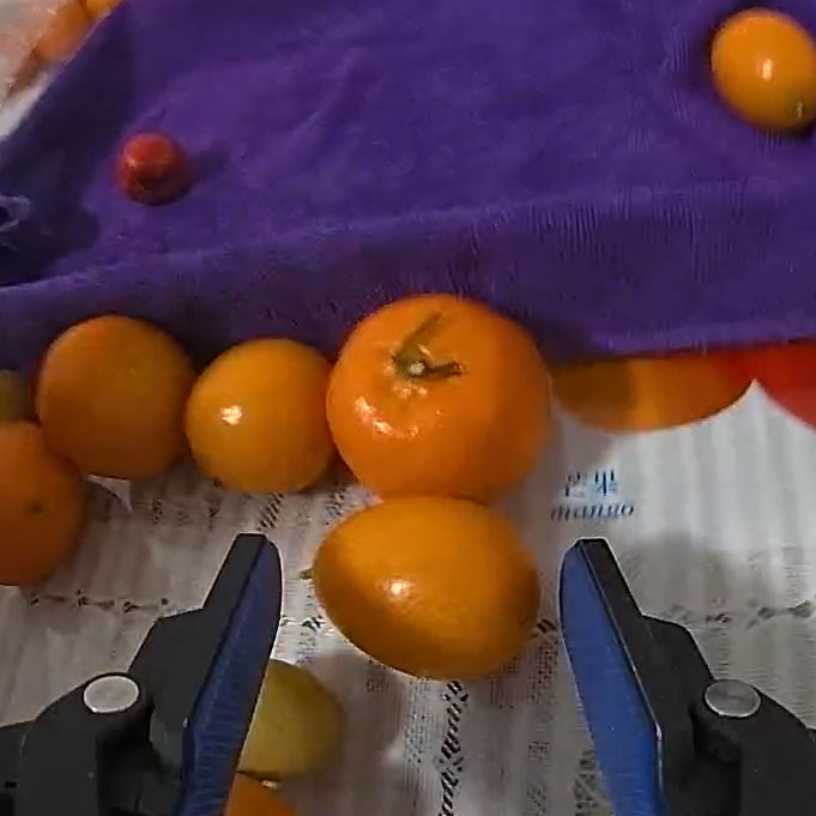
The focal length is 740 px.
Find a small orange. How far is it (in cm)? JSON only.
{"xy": [769, 70], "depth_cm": 16.6}
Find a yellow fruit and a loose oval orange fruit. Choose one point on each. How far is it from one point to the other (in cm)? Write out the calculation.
Yellow fruit: pixel (290, 723), depth ~ 11.4 cm
Loose oval orange fruit: pixel (428, 585), depth ~ 10.9 cm
Gap across the image ~ 3.6 cm
Depth gap = 11.4 - 10.9 = 0.5 cm
Distance = sqrt(gap across the image**2 + depth gap**2) = sqrt(3.6**2 + 0.5**2) = 3.6 cm
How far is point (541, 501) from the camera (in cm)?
14.6
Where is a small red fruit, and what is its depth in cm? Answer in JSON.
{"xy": [152, 168], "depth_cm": 22.8}
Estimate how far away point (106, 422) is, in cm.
15.8
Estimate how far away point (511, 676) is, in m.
0.125
